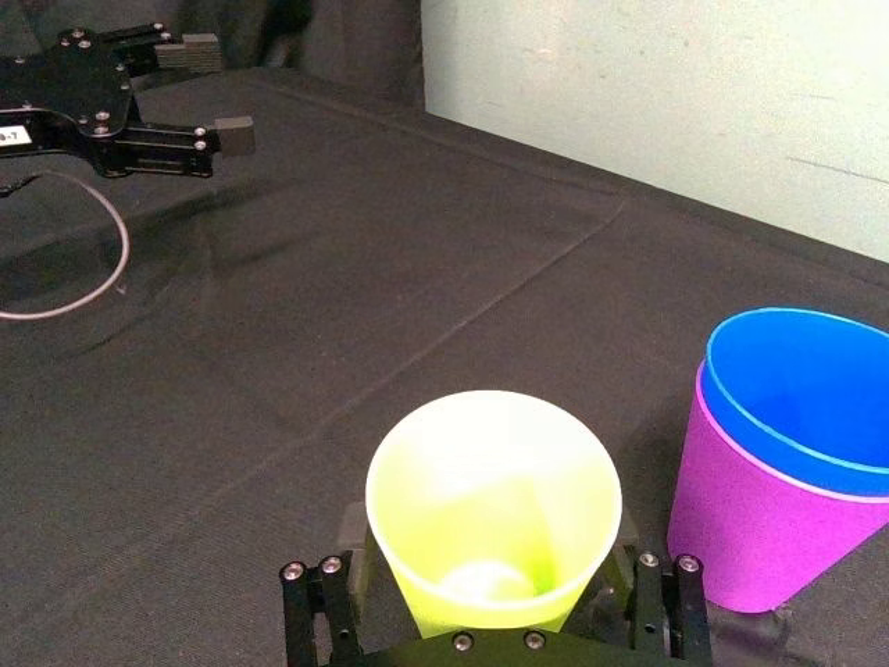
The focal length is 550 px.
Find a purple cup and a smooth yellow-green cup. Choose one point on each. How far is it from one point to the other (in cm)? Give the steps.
Purple cup: pixel (767, 531), depth ~ 15.3 cm
Smooth yellow-green cup: pixel (495, 489), depth ~ 17.4 cm
Difference in the image plane ~ 7.5 cm
Depth difference = 17.4 - 15.3 = 2.1 cm
Straight-line distance = sqrt(difference in the image plane**2 + depth difference**2) = sqrt(7.5**2 + 2.1**2) = 7.8 cm
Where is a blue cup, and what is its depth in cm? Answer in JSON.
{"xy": [795, 381], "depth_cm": 18.4}
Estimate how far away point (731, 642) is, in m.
0.183
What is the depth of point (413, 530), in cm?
16.9
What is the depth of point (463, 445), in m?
0.168
